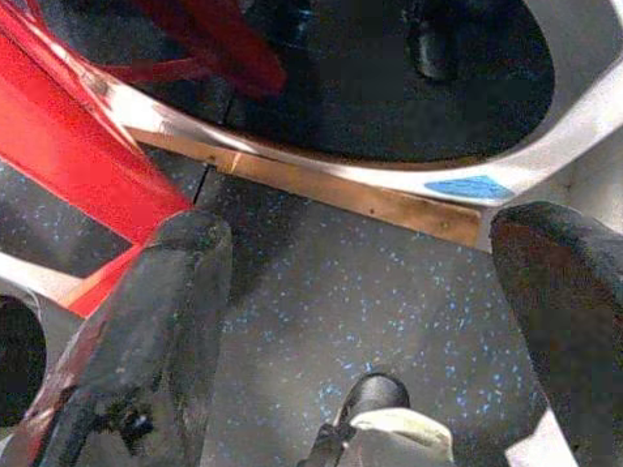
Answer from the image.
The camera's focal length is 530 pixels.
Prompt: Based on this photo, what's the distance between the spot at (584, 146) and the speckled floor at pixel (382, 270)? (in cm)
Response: 26.5

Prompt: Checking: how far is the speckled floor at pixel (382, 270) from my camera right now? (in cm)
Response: 64.6

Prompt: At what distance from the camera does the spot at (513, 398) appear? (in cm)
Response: 61.0

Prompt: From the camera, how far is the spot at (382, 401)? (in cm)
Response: 59.6

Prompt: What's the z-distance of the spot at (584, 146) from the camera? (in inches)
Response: 18.2

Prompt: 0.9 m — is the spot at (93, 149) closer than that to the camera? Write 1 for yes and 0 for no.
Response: 1

